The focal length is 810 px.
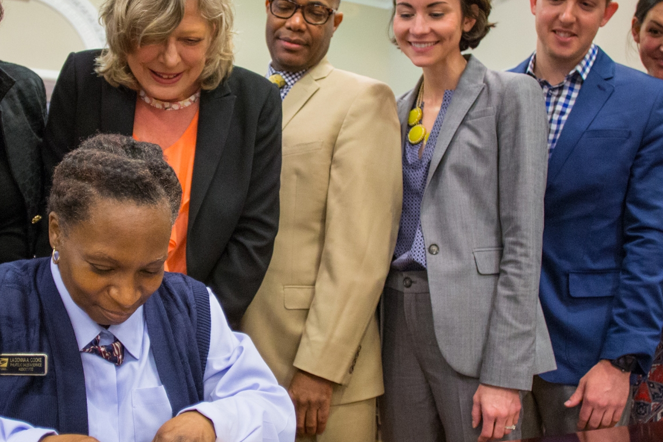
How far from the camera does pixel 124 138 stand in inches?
56.9

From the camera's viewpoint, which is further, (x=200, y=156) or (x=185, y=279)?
(x=200, y=156)

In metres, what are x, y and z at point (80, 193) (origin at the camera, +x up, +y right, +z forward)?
(0.05, -0.42, 1.31)

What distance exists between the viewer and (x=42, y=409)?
1299mm

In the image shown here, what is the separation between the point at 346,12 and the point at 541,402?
5.73 meters

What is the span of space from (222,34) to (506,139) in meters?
0.76

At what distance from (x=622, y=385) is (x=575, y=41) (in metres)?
0.94

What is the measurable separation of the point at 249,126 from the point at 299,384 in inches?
24.9

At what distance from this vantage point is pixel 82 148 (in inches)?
55.5

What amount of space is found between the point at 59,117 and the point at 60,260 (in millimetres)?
629

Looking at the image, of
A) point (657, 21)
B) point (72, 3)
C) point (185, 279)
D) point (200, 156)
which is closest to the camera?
point (185, 279)

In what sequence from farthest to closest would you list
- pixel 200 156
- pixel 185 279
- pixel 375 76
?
pixel 375 76 > pixel 200 156 > pixel 185 279

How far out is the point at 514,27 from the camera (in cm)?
626

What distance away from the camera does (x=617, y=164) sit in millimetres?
2188

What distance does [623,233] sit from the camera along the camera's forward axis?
2.19 metres

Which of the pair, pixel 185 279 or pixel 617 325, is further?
pixel 617 325

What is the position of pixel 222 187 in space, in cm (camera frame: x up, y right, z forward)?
(8, -25, 185)

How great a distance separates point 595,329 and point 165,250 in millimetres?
1221

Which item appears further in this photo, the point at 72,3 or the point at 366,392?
the point at 72,3

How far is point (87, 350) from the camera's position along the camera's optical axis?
135cm

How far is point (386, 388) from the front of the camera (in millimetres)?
2131

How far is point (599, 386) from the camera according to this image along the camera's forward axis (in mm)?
2026

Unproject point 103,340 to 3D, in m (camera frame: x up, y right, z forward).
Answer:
(-0.21, -0.39, 1.36)
